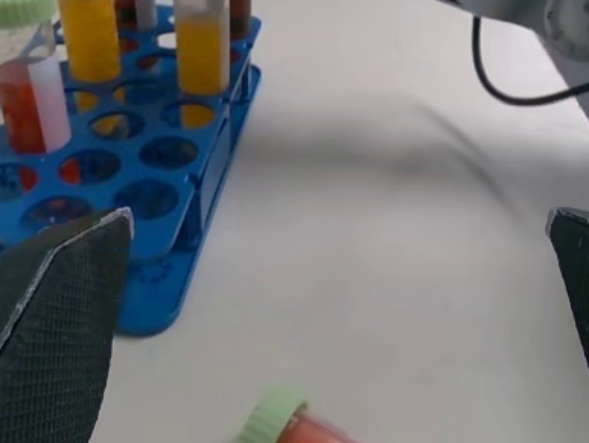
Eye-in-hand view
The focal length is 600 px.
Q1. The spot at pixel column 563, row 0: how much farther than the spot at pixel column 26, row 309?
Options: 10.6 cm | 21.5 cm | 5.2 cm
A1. 21.5 cm

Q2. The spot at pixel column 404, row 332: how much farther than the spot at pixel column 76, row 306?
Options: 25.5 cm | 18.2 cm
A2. 18.2 cm

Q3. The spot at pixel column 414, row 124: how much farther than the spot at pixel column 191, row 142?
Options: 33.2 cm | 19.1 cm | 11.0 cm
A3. 11.0 cm

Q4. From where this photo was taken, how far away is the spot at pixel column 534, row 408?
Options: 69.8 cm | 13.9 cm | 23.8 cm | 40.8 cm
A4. 23.8 cm

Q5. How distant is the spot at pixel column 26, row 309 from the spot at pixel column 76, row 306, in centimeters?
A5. 1.2 cm

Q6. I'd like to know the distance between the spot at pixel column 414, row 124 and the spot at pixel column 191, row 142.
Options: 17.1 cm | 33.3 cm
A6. 17.1 cm

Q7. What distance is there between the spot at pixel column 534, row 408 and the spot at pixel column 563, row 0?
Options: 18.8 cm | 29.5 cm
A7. 18.8 cm

